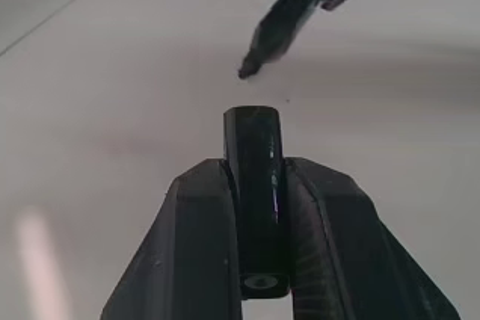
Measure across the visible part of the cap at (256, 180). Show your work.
Physical size ≈ 3.1 cm
Endpoints: (250, 107), (267, 297)
Size in the image = √((267 - 250)² + (297 - 107)²) = 191 px
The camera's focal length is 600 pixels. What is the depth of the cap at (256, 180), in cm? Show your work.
Distance from the camera = focal length × physical size / size in the image = 600 × 3.1 / 191 = 9.7 cm
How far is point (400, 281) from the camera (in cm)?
6.7
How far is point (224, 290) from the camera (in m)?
0.07
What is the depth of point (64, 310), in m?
0.21
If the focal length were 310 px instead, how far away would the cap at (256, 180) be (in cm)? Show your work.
Distance from the camera = focal length × physical size / size in the image = 310 × 3.1 / 191 = 5.0 cm
